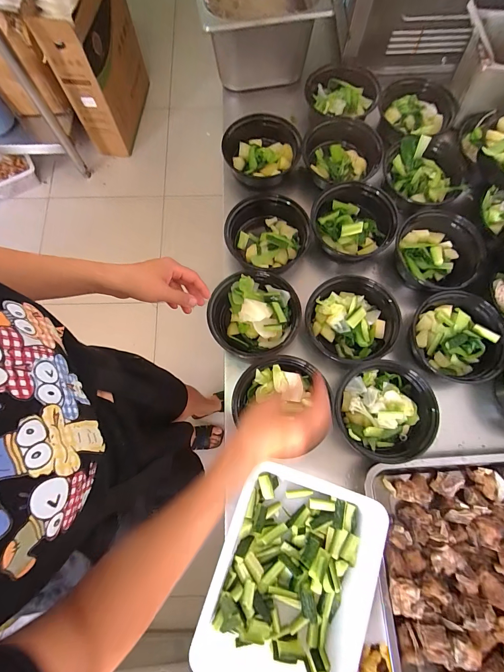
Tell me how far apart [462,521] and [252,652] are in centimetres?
37.3

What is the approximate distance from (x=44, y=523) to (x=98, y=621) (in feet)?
0.411

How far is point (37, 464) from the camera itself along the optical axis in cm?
20.0

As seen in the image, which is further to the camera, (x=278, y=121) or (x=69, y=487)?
(x=278, y=121)

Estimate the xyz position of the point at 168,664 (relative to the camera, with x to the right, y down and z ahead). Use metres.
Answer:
(-0.285, 1.126, 0.990)

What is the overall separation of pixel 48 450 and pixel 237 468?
189 mm

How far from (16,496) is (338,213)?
2.132 feet

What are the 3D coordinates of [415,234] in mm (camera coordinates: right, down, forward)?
(334, -205, 633)

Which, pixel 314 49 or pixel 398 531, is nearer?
pixel 398 531

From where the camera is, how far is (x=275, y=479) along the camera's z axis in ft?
1.646

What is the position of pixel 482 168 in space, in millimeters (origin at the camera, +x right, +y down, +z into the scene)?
(479, -345, 653)

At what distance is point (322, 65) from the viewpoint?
2.461ft

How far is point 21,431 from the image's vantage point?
196mm

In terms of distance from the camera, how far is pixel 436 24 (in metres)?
0.682

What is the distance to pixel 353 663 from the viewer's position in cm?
39.7

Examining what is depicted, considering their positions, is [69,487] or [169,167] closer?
[69,487]

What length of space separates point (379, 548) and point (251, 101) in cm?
99.6

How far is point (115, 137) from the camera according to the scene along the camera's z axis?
65.71 inches

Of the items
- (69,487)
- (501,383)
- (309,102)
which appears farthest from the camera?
(309,102)

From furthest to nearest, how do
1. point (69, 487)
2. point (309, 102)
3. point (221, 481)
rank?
point (309, 102) → point (221, 481) → point (69, 487)

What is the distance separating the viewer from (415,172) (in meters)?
0.670

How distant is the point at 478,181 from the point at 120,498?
2.917 ft

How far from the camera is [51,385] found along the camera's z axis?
0.787 feet
